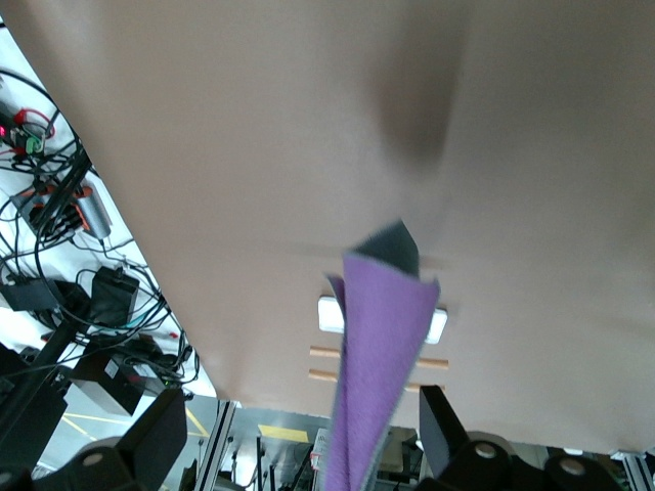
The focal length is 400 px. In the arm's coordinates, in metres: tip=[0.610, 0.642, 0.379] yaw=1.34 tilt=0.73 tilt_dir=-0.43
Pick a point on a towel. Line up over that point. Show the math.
Towel: pixel (381, 358)
Where the gripper would land: (378, 47)
Error right in the picture ≈ 0.035 m
Error up in the picture ≈ -0.077 m
Picture right, in the arm's axes = (cos(yaw), sin(yaw)) = (cos(1.34), sin(1.34)) = (0.229, 0.973)
Picture up, in the arm's axes = (-sin(yaw), cos(yaw)) = (-0.973, 0.229)
Move = error right * picture right + error up * picture up = 0.035 * (0.229, 0.973) + (-0.077) * (-0.973, 0.229) = (0.083, 0.016) m
Target = tip + move = (0.610, 0.642) + (0.083, 0.016) = (0.693, 0.658) m
Length of the move = sqrt(0.083^2 + 0.016^2) = 0.085 m
Lined up before moving (within 0.02 m)? 0.085 >= 0.02, so no
